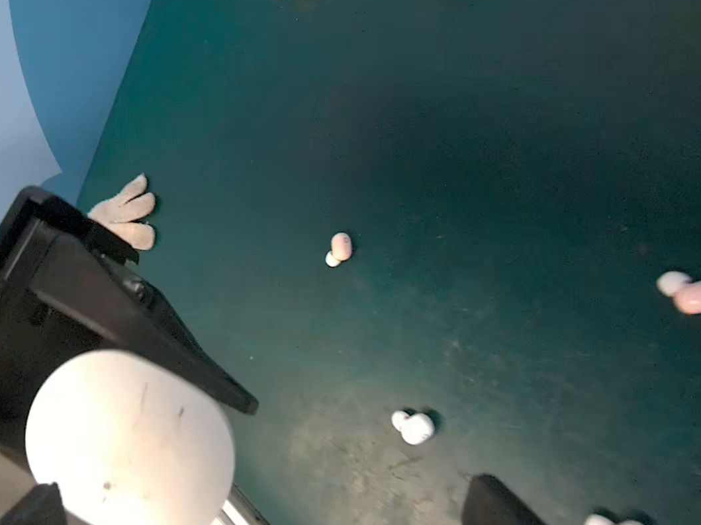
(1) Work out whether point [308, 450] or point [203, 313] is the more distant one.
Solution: Point [203, 313].
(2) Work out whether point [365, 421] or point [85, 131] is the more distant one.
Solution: Point [85, 131].
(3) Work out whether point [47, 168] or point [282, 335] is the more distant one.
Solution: Point [47, 168].
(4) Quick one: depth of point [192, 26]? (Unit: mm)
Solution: About 556 millimeters.
